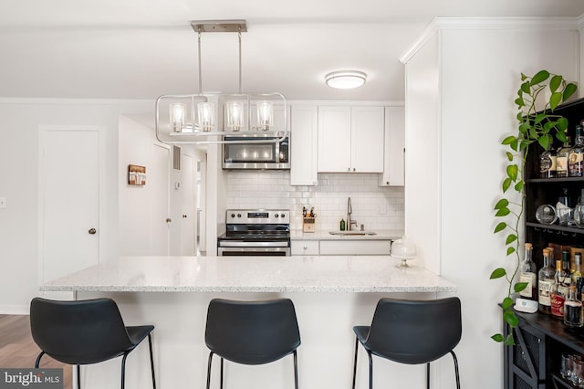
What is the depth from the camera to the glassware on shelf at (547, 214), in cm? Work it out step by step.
Opposite edges: (535, 214), (556, 214)
Real size across the line of sight ≈ 12.0 cm
Size in pixels = 556 − 535 = 21 px
Focal length ≈ 340 px
Depth = focal length × real size / size in pixels = 340 × 12.0 / 21 = 194.3 cm
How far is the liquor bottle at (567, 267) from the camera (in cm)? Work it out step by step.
Opposite edges: (565, 250), (568, 285)
Real size across the line of sight ≈ 17.5 cm
Size in pixels = √((568 − 565)² + (285 − 250)²) = 35 px
Depth = focal length × real size / size in pixels = 340 × 17.5 / 35 = 170.0 cm
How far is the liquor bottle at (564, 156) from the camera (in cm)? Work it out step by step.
Opposite edges: (567, 136), (563, 177)
Real size across the line of sight ≈ 21.3 cm
Size in pixels = √((567 − 563)² + (177 − 136)²) = 41 px
Depth = focal length × real size / size in pixels = 340 × 21.3 / 41 = 176.6 cm
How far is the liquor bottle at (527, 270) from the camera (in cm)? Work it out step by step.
Opposite edges: (528, 242), (527, 298)
Real size across the line of sight ≈ 31.1 cm
Size in pixels = √((528 − 527)² + (298 − 242)²) = 56 px
Depth = focal length × real size / size in pixels = 340 × 31.1 / 56 = 188.8 cm
